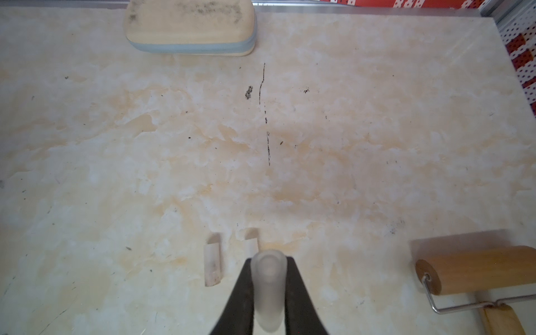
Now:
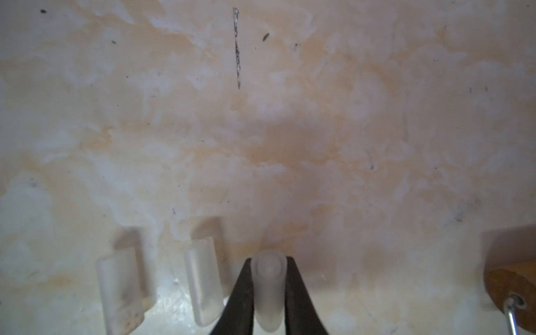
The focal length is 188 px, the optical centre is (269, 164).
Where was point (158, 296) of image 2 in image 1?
[227, 271]
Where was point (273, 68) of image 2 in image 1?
[285, 156]
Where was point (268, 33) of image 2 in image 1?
[282, 141]
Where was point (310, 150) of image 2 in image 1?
[304, 194]
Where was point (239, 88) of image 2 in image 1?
[269, 165]
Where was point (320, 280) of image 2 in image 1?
[314, 266]
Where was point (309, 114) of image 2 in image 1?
[303, 176]
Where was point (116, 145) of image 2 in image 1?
[213, 192]
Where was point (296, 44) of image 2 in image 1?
[295, 145]
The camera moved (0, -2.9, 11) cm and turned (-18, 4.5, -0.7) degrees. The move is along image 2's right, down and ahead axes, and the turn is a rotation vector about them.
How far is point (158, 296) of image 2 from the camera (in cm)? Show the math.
In image 1: (227, 271)
Lens distortion: small, but non-square pixels can throw off triangulation
Estimated depth ≈ 10.2 cm
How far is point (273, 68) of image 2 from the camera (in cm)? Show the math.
In image 1: (285, 156)
Lens distortion: small, but non-square pixels can throw off triangulation
Estimated depth ≈ 10.8 cm
